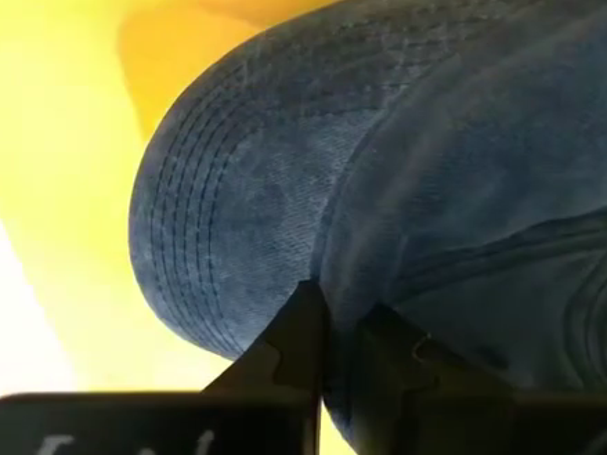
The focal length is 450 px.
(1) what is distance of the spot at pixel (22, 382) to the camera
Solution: About 35.6 cm.
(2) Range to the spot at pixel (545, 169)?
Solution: About 10.0 cm.
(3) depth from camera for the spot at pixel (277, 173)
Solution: About 11.6 cm.
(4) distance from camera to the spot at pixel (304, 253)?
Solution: About 11.5 cm.
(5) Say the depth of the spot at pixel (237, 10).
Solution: About 15.7 cm.
